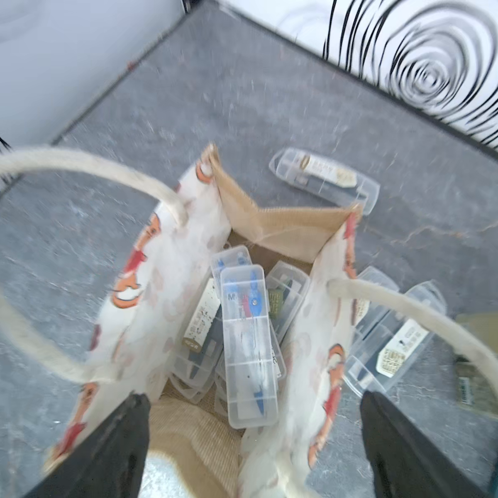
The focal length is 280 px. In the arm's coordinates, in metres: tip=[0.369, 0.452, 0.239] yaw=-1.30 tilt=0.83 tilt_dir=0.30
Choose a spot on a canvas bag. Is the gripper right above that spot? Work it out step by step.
Canvas bag: at (261, 462)
Where the gripper would land: (260, 379)
Error right in the image ≈ 0.002 m
Error up in the image ≈ -0.049 m
Image right, in the arm's axes = (cos(yaw), sin(yaw)) = (cos(-1.30), sin(-1.30)) = (0.267, -0.964)
Image up, in the arm's axes = (-sin(yaw), cos(yaw)) = (0.964, 0.267)
Move = error right × image right + error up × image up = 0.002 × (0.267, -0.964) + (-0.049) × (0.964, 0.267) = (-0.047, -0.015) m
New position = tip + move = (0.369, 0.452) + (-0.047, -0.015) = (0.322, 0.437) m
Length of the move = √((-0.047)² + (-0.015)²) = 0.049 m
Lined up (within 0.02 m)? 0.049 ≥ 0.02, so no
